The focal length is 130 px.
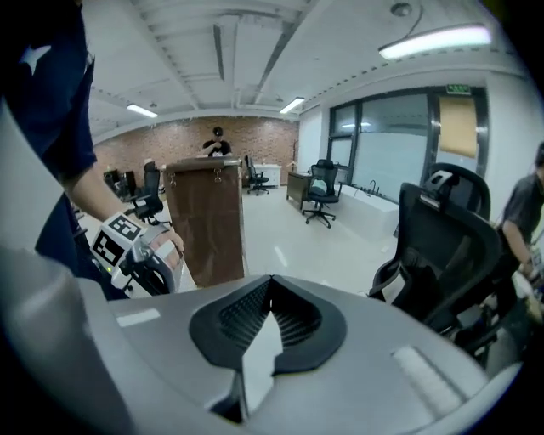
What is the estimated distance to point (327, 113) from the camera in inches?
114.31

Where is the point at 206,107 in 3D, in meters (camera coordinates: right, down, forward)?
(-2.092, -3.377, 3.152)

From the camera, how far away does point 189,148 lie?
3570mm

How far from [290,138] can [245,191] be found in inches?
97.01

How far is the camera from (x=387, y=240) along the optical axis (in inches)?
66.91

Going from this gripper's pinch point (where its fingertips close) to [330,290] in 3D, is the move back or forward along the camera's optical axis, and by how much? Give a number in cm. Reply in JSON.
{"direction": "back", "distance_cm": 3.2}

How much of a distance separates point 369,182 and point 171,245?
3.135m

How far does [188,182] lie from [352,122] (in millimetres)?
3589

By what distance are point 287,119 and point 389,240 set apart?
4557 mm

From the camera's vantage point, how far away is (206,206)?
629 mm

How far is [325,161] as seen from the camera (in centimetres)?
228.7

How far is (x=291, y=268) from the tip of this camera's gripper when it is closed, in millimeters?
1352

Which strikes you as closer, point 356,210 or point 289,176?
point 356,210

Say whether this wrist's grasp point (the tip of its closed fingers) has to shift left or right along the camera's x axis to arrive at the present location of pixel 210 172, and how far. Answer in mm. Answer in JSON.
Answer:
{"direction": "left", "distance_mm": 286}

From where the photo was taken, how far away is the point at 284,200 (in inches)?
130.41

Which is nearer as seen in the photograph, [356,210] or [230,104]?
[356,210]

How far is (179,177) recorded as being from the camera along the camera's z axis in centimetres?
52.6

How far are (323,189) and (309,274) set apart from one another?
1.453 metres

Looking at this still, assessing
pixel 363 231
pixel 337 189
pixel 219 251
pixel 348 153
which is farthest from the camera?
pixel 348 153

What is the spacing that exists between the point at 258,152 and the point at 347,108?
2.948m

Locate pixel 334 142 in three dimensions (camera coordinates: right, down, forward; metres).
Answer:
(1.723, -1.953, 3.078)

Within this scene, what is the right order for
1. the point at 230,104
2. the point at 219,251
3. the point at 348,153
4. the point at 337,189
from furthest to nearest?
1. the point at 230,104
2. the point at 348,153
3. the point at 337,189
4. the point at 219,251

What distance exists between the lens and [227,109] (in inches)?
133.39

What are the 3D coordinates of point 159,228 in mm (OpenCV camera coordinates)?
(-255, 34, 237)

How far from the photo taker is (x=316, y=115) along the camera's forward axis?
3.083 m

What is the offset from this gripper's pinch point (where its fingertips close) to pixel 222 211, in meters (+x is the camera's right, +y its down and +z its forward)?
(-0.260, -0.064, 0.562)

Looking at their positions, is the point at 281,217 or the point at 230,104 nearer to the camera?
the point at 281,217
